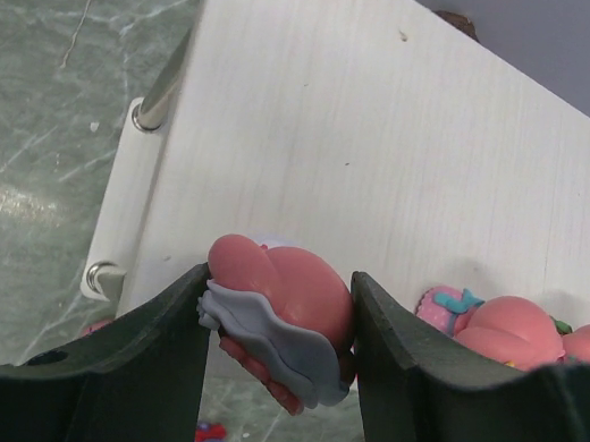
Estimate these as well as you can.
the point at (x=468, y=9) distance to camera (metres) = 0.56
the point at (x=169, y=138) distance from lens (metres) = 0.17
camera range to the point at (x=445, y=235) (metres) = 0.23
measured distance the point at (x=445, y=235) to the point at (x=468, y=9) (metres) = 0.45
